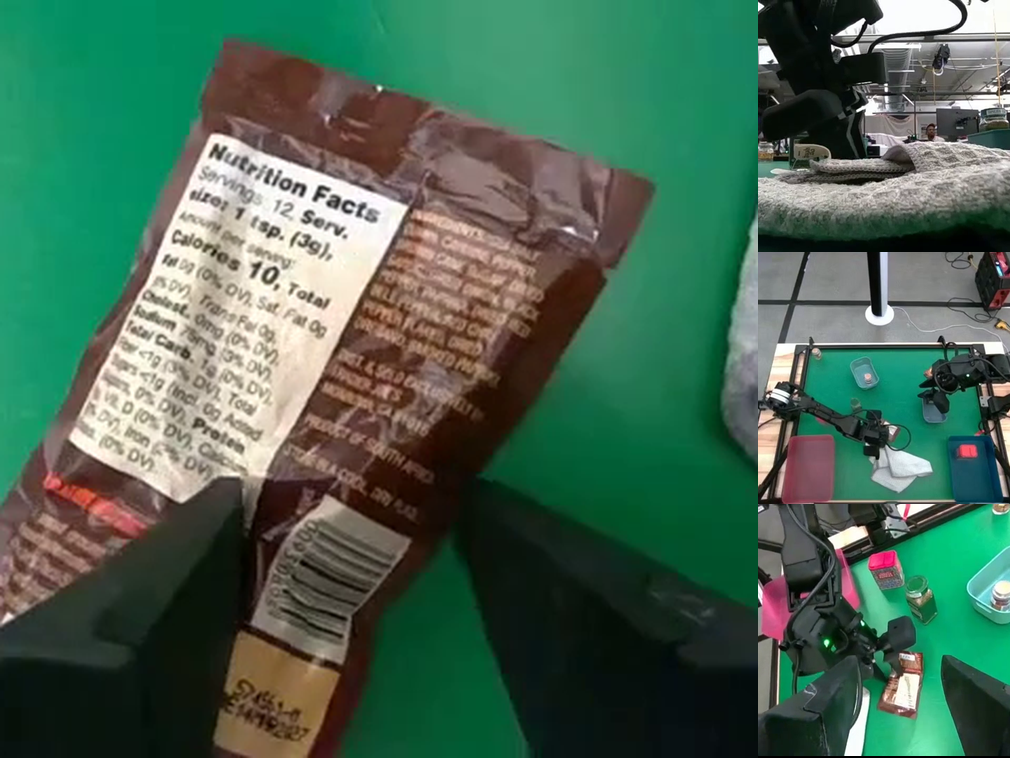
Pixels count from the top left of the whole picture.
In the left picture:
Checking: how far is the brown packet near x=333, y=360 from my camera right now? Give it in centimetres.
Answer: 9.5
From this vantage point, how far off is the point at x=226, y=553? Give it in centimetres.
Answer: 8.5
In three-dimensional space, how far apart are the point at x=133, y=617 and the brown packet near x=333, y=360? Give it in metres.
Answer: 0.045
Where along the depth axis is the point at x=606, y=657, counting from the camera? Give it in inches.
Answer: 2.8
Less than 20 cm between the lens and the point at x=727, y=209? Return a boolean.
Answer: true
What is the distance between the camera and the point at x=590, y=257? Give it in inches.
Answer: 3.5
